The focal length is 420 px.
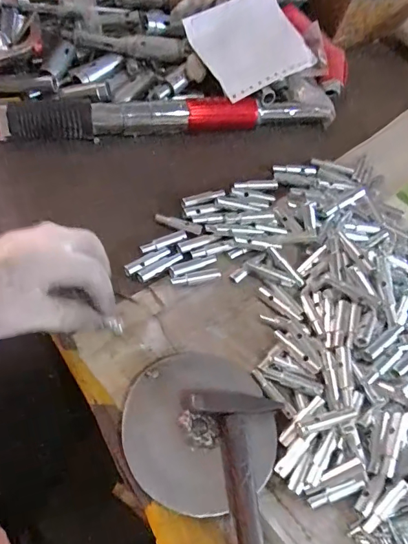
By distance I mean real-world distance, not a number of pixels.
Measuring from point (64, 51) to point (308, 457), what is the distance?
50.4 centimetres

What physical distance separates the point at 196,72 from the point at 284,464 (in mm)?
419

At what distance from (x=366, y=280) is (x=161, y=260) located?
19.6cm

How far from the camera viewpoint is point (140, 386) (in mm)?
349

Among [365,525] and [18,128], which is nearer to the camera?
[365,525]

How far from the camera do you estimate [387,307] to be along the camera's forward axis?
0.409m

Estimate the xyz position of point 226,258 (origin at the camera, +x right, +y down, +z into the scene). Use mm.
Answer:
(22, -12, 441)

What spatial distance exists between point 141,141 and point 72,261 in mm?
249

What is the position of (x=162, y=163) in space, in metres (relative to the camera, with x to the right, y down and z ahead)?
(-0.054, -0.134, 0.531)

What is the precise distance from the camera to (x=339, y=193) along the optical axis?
1.667 ft

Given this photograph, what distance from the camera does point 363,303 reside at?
410 mm

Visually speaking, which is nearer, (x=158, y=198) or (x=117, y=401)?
(x=117, y=401)

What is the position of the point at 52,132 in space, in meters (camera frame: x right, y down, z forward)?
(-0.170, -0.154, 0.465)

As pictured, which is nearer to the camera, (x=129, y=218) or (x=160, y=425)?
(x=160, y=425)

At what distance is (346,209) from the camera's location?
488mm

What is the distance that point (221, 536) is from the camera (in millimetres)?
306

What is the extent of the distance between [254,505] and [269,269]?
0.219 m

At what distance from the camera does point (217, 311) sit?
1.333 feet

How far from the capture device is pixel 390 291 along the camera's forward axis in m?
0.417

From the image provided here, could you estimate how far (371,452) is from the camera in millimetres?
351

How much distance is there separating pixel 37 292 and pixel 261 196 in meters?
0.290

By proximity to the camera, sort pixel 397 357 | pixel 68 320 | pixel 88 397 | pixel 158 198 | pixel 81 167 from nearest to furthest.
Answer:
pixel 68 320, pixel 88 397, pixel 397 357, pixel 81 167, pixel 158 198

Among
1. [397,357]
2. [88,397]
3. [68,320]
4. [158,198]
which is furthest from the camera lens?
[158,198]
